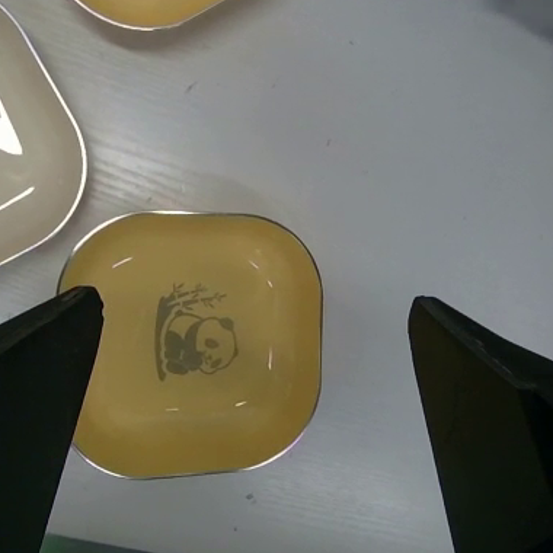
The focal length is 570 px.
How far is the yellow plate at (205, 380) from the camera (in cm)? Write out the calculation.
Real size ≈ 14.1 cm
Opposite edges: (184, 215), (206, 471)
Size in pixels = √((206 − 184)² + (471 − 215)²) = 257 px
Depth = focal length × real size / size in pixels = 570 × 14.1 / 257 = 31.3 cm
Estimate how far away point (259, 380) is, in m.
0.347
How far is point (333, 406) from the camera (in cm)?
36.5
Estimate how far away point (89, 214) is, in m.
0.323
